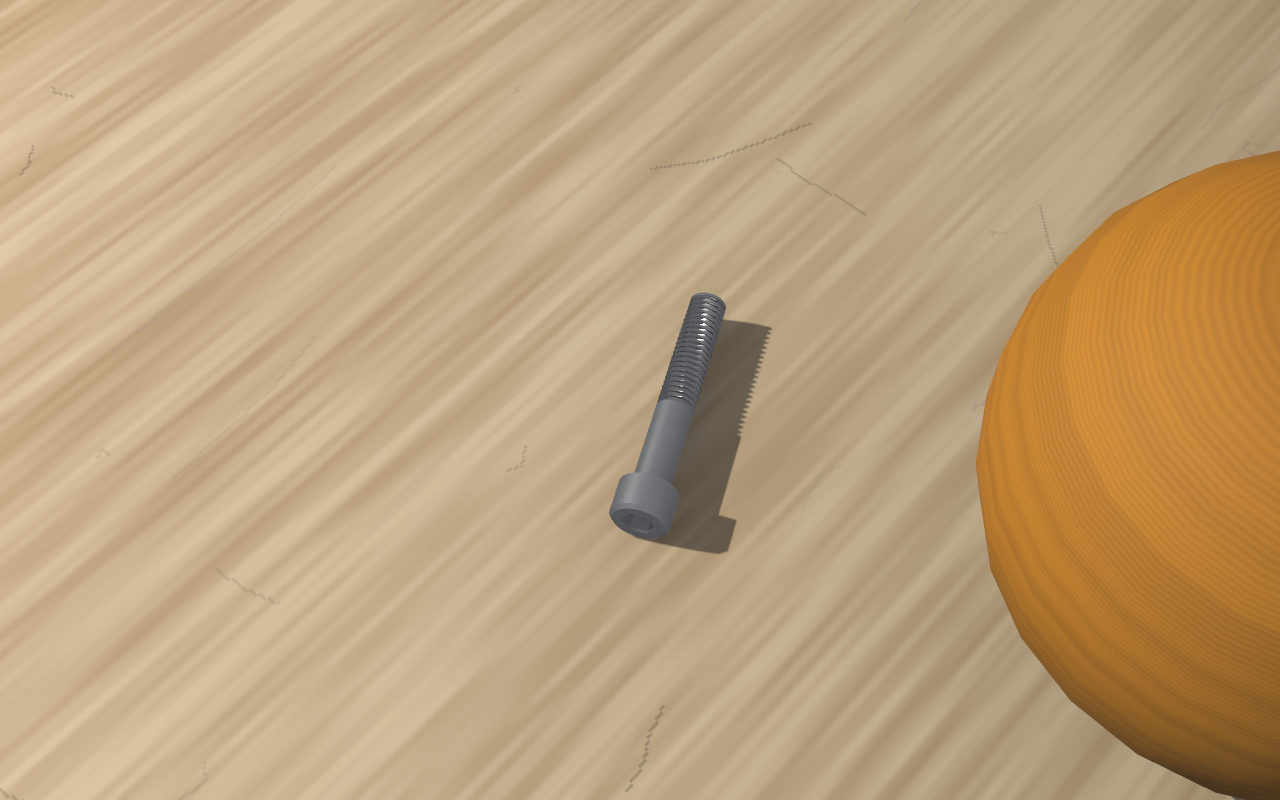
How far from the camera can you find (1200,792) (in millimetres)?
242

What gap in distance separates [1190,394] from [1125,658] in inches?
1.27

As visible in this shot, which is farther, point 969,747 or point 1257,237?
point 969,747

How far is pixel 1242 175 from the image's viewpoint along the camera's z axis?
0.213 m

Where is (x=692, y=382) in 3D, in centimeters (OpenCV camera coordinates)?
(0.8, -0.3, 26.8)

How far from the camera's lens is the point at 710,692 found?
0.248 m

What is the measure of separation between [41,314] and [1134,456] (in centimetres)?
17.3

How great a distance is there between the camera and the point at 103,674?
9.72 inches

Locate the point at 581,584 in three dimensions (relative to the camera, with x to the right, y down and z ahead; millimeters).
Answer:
(-9, 27, 257)

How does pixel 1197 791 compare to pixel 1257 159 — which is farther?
pixel 1197 791

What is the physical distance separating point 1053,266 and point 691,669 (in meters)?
0.095

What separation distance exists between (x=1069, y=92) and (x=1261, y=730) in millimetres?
146

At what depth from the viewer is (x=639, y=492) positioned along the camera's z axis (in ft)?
0.835

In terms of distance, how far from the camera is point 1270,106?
31.1 centimetres

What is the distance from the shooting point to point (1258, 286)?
0.196 metres

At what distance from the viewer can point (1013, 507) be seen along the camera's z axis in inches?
8.44

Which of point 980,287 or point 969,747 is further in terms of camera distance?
point 980,287
